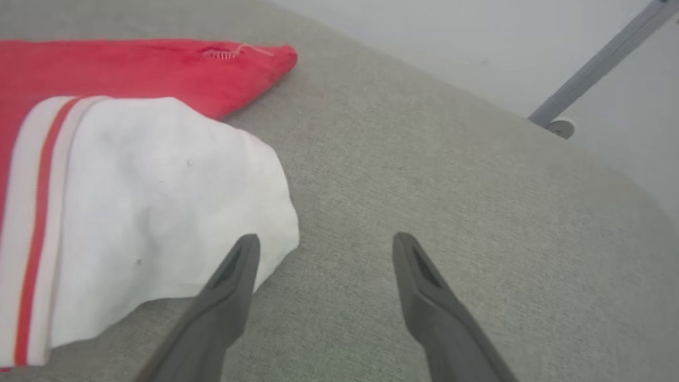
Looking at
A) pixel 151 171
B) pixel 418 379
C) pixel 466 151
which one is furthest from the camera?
pixel 466 151

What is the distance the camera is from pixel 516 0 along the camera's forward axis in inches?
14.19

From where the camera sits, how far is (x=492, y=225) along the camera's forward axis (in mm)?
233

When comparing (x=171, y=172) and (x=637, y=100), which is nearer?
(x=171, y=172)

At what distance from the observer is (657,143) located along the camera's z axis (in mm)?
468

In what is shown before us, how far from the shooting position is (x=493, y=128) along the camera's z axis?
286 millimetres

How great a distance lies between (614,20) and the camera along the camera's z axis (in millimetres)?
355

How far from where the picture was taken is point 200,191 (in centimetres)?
13.5

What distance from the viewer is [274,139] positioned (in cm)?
22.0

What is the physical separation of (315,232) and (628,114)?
49.0cm

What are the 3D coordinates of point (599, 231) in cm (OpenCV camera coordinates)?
(20.4, 3.2, 26.2)

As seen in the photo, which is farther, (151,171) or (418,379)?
(418,379)

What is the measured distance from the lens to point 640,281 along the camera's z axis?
249 millimetres

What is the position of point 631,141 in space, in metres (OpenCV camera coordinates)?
(0.420, -0.071, 0.477)

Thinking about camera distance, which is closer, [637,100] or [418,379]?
[418,379]

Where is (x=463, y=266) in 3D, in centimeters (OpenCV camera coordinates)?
(7.8, 4.7, 21.0)

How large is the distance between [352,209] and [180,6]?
0.746 feet

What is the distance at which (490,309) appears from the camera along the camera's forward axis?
0.201 m

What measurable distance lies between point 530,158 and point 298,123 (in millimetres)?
195

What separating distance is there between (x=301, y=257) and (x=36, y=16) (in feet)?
0.880

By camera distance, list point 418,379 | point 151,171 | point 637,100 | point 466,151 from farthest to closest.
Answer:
point 637,100 → point 466,151 → point 418,379 → point 151,171

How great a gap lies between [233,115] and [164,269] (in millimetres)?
124

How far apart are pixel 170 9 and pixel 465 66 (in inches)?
13.94
